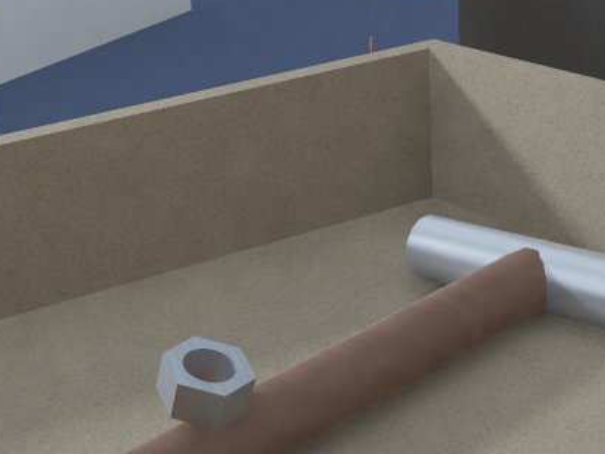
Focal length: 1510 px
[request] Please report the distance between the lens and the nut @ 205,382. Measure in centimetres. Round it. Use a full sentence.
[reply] The z-distance from the camera to the nut @ 205,382 is 45 centimeters.
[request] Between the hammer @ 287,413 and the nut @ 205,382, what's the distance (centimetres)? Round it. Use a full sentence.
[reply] The distance from the hammer @ 287,413 to the nut @ 205,382 is 3 centimeters.
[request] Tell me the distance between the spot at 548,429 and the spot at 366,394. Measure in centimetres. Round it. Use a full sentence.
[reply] The 3D distance between the spot at 548,429 and the spot at 366,394 comes to 6 centimeters.
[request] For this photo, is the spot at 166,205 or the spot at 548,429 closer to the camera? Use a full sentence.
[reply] The nearer to the camera, of the spot at 166,205 and the spot at 548,429, is the spot at 548,429.
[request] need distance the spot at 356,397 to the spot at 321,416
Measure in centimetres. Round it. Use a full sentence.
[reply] Between the spot at 356,397 and the spot at 321,416, the distance is 2 centimeters.
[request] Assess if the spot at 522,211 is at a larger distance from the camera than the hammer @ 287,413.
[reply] Yes.
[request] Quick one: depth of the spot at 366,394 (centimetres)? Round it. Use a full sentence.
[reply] Judging by eye, the spot at 366,394 is 50 centimeters from the camera.
